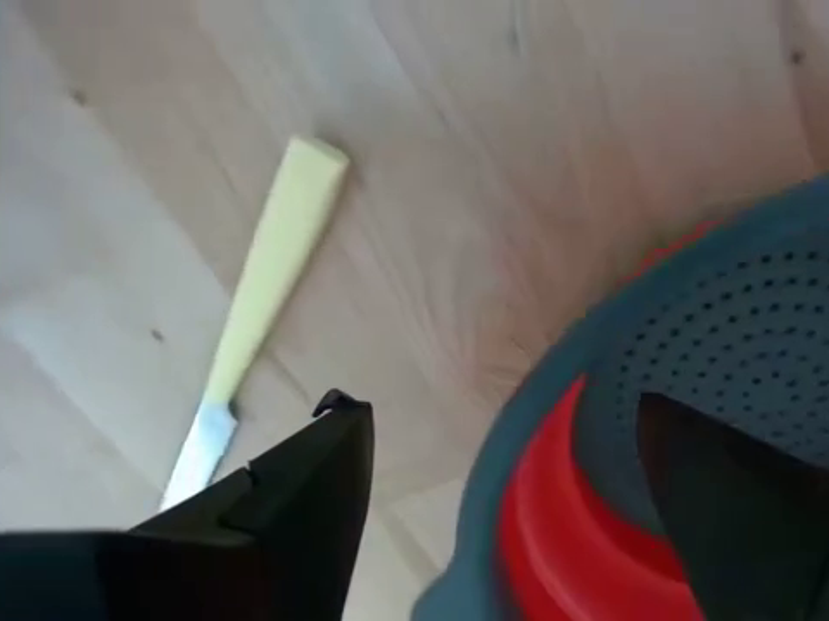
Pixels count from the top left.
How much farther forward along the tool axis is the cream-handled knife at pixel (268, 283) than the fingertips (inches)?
Roughly 3.4 in.
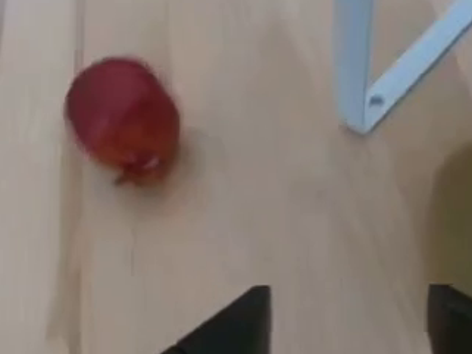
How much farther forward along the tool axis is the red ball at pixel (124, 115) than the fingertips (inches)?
Roughly 3.7 in.
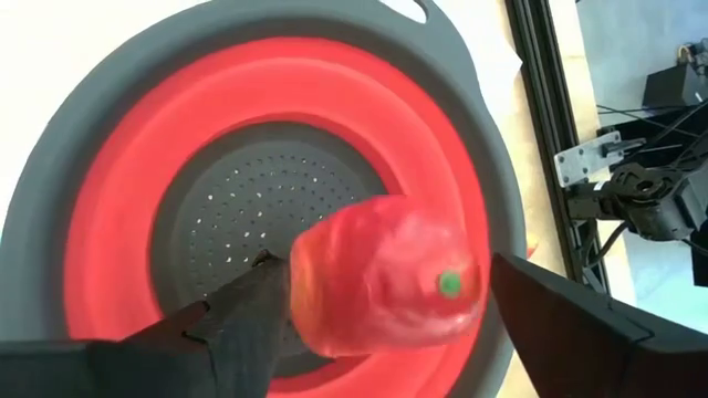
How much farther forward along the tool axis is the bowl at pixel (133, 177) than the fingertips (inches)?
Roughly 0.9 in.
